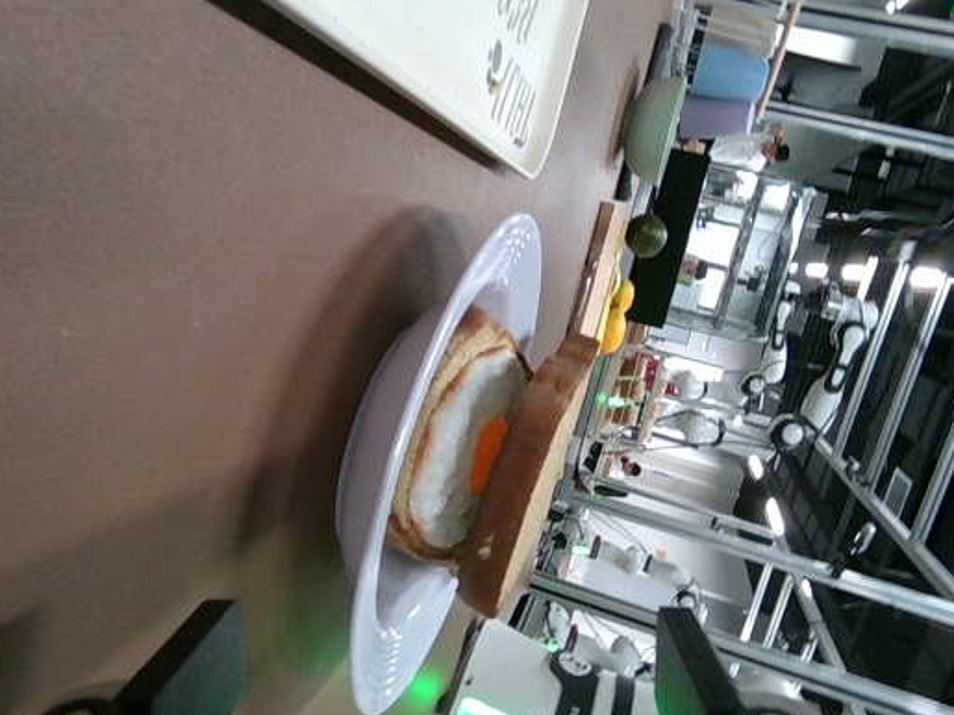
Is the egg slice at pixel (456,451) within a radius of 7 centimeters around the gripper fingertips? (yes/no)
no
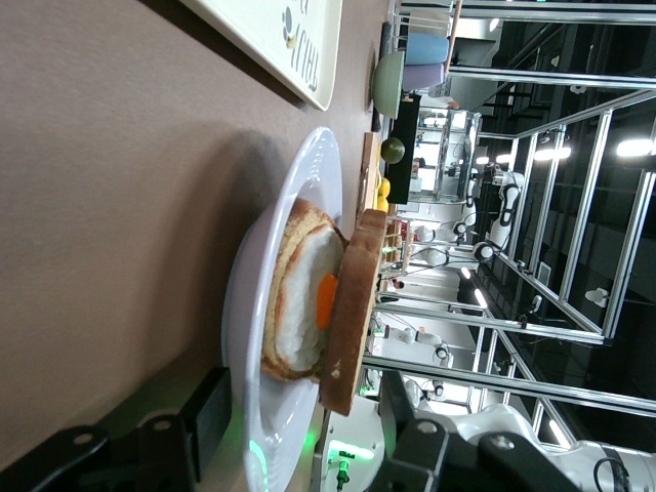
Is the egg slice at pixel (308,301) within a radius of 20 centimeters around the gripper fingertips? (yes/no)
yes
